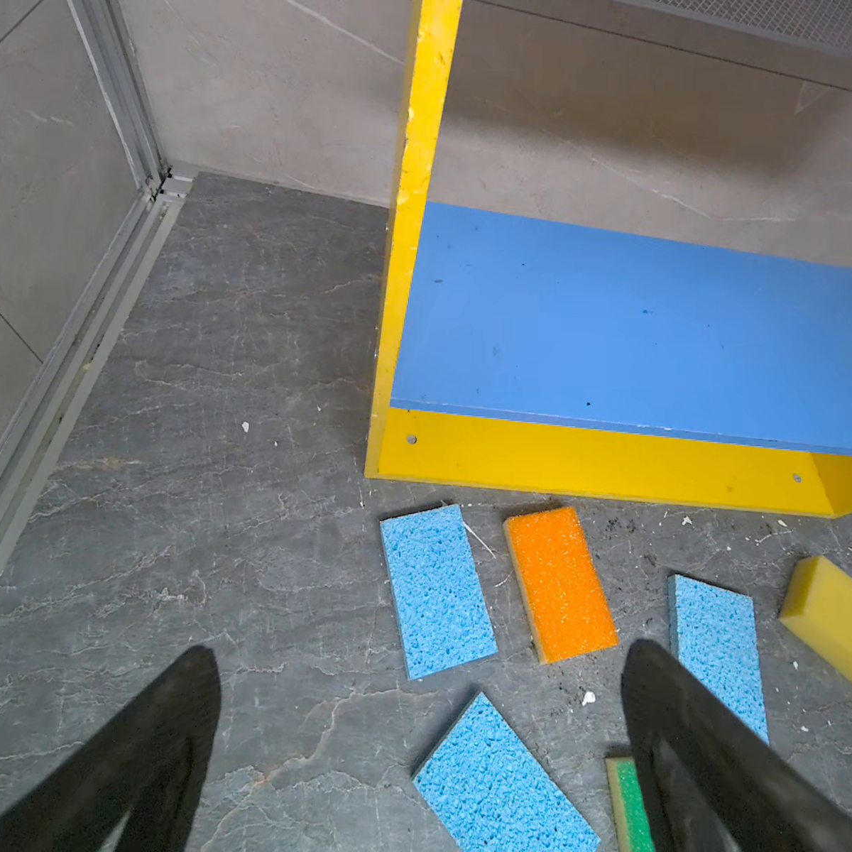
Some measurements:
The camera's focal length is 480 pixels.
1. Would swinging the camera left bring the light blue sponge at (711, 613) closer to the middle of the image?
no
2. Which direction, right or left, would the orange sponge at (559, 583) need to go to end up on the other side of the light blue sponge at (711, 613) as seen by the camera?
right
